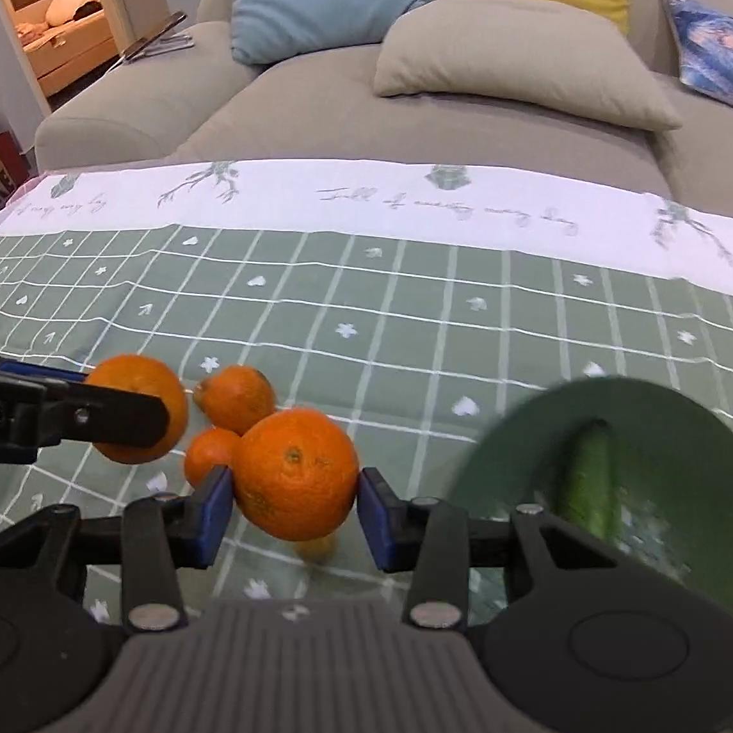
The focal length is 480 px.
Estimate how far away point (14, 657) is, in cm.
4.2
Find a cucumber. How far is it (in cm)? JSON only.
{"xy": [589, 503], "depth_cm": 19.4}
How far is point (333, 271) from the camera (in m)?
0.407
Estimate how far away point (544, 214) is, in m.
0.413
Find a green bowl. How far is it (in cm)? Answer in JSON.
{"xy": [685, 503], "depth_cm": 19.8}
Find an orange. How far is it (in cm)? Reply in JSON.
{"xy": [294, 465], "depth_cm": 13.5}
